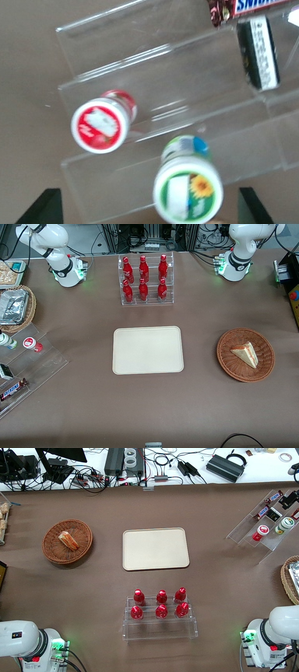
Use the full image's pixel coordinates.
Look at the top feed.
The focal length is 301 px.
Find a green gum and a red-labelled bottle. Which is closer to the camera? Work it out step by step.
Green gum: pixel (188, 190), depth ≈ 23.8 cm
Red-labelled bottle: pixel (101, 124), depth ≈ 29.7 cm
Comparison: 23.8 < 29.7
Closer: green gum
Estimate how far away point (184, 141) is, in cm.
30.0
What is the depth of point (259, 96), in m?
0.33
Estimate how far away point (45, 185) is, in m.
0.49
